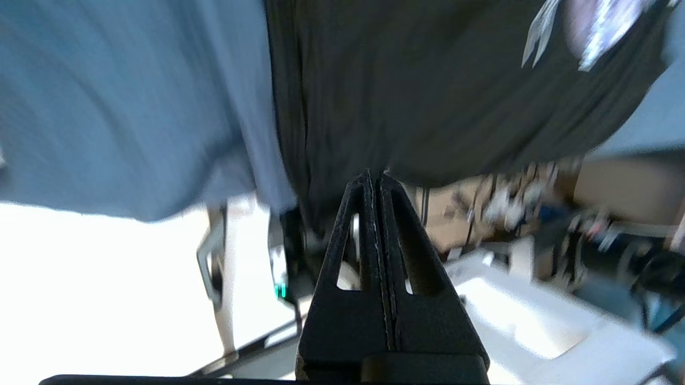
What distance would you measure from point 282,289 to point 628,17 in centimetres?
69.7

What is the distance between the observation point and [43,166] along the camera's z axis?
0.757 ft

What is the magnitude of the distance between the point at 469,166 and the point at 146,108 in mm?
338

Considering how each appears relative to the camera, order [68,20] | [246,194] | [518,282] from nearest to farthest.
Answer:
[68,20]
[246,194]
[518,282]

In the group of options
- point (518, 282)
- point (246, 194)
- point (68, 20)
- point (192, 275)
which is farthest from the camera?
point (192, 275)

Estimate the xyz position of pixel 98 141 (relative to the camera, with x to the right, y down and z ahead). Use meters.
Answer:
(-0.164, -0.038, 0.234)

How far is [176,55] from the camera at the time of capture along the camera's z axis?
227 millimetres

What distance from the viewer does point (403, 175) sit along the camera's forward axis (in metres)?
0.36

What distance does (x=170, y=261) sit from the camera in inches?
22.40

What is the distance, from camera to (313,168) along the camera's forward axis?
0.31 metres

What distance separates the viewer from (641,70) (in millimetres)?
505

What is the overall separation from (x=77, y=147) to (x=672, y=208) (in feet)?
4.65

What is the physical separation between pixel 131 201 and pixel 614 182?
1382 millimetres

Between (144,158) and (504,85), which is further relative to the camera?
(504,85)

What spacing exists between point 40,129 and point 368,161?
241mm

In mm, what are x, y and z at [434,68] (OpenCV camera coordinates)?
(87, -121, 322)

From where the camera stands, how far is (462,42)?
32.9cm

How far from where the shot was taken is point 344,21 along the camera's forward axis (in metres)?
0.26

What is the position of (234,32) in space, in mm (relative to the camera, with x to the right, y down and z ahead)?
(-71, -111, 232)

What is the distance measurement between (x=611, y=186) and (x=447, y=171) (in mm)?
1087

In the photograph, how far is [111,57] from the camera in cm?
21.4

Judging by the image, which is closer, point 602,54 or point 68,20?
point 68,20

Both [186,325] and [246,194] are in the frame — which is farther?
[186,325]
